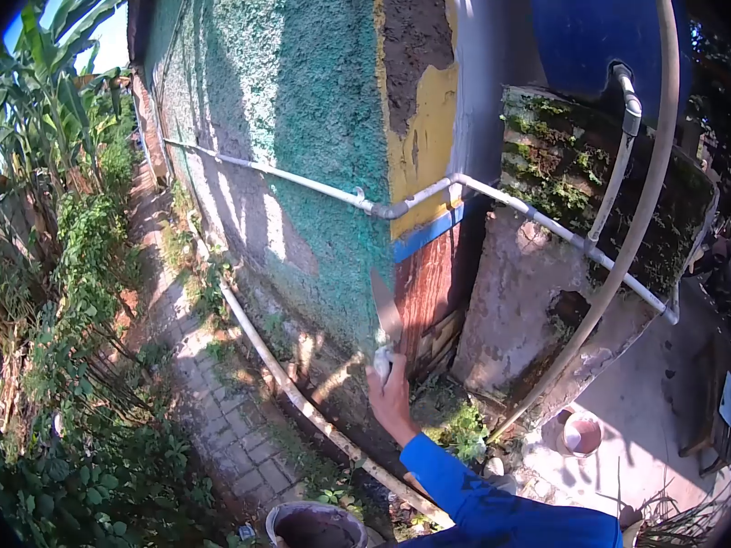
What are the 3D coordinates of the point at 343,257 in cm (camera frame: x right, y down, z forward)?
(-7.0, -5.1, 88.8)

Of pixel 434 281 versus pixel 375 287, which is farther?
pixel 434 281

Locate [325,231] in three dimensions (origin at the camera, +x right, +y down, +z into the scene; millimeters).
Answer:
(-126, -135, 882)

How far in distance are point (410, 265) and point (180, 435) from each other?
1.677m

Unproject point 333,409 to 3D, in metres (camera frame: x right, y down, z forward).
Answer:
(-0.198, 0.847, 1.613)

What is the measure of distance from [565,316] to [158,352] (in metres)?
2.578

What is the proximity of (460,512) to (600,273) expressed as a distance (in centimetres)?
61.4

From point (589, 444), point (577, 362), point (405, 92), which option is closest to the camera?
point (405, 92)

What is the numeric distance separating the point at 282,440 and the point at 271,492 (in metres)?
0.330

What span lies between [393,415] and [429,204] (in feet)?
1.705

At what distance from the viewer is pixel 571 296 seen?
63.2cm

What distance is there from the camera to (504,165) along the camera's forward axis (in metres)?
0.602

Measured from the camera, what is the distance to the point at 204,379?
1658 mm

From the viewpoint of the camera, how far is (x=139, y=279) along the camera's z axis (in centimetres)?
248.9

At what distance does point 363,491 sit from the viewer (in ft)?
3.725

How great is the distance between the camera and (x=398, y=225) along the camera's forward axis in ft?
2.142

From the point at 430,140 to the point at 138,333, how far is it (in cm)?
279.3

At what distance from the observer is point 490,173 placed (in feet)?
2.955

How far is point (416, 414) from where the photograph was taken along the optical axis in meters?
1.087

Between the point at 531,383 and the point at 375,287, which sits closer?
the point at 375,287

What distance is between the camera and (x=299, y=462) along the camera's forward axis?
121.5cm

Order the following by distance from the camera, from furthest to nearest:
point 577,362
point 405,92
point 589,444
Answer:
1. point 589,444
2. point 577,362
3. point 405,92

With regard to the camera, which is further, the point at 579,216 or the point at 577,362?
the point at 577,362
